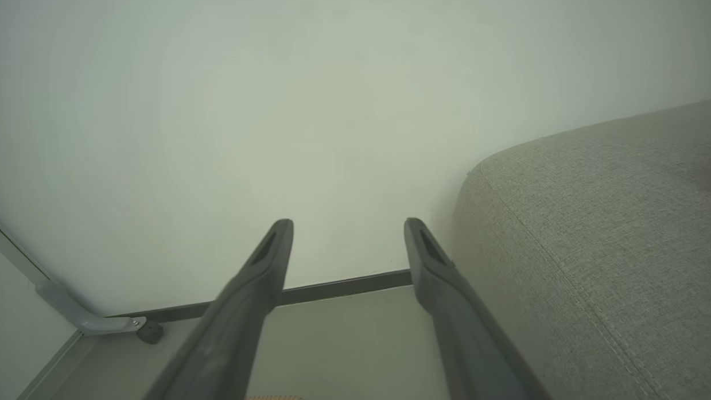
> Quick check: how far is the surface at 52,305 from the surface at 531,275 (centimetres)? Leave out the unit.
103.1
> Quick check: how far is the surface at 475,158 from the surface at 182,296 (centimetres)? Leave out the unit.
75.2
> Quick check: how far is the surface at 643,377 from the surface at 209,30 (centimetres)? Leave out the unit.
57.4
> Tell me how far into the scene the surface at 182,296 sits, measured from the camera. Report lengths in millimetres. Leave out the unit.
701
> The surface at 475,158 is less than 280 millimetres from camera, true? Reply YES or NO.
NO
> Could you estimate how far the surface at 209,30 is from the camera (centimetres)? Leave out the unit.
41.1
